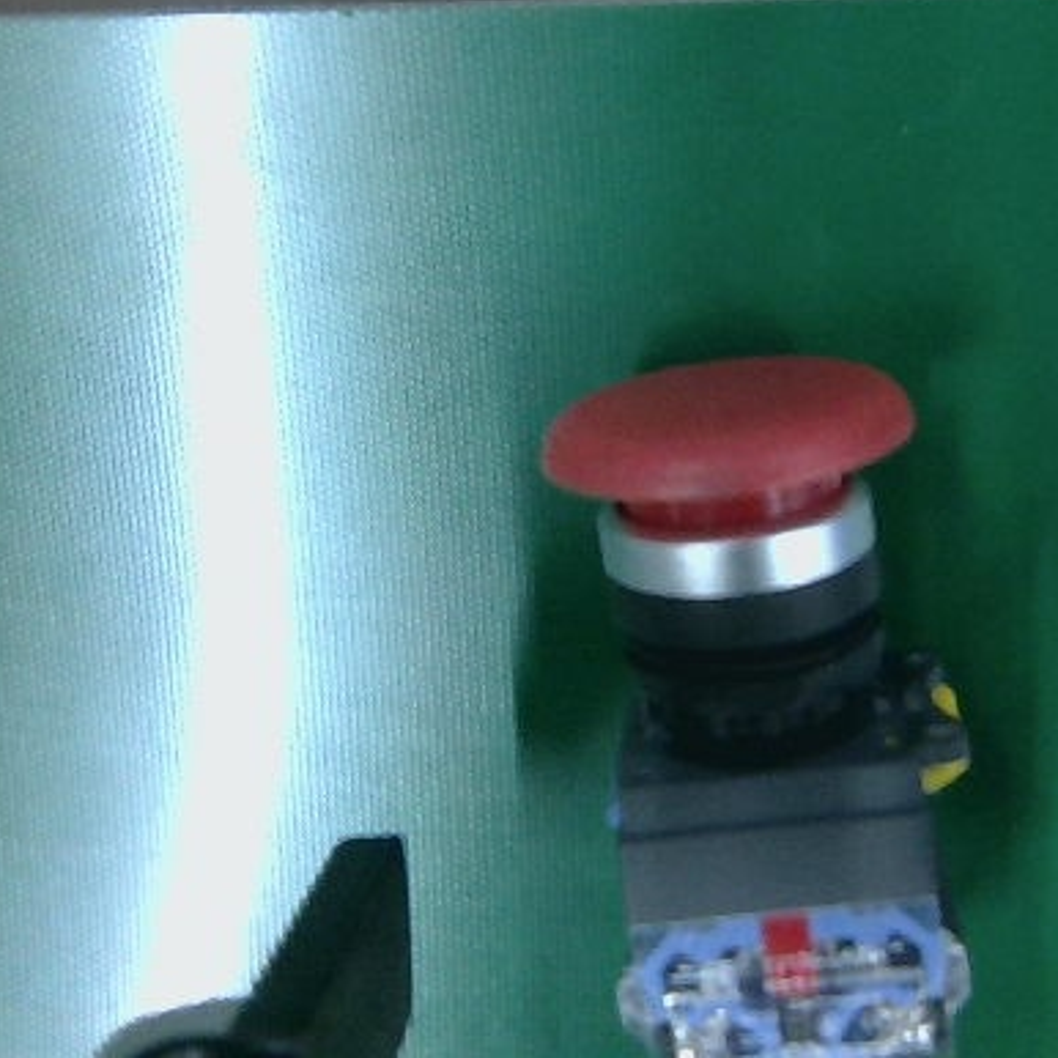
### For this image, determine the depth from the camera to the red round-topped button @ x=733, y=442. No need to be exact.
0.13m.

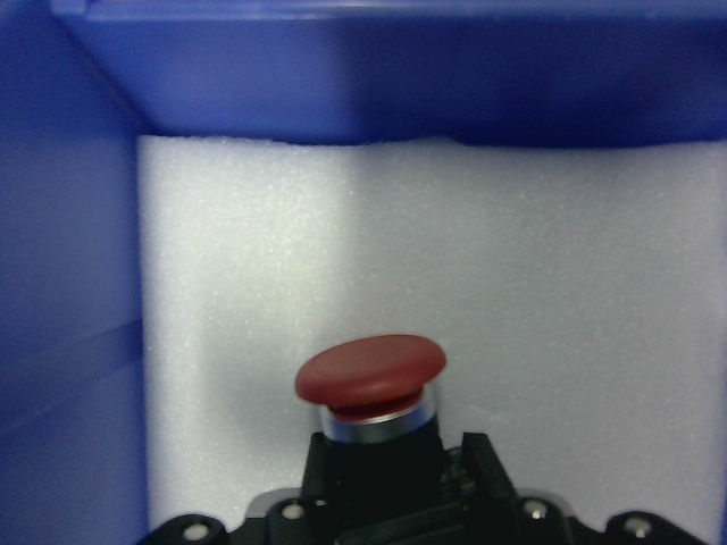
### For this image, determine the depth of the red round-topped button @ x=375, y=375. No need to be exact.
0.15m.

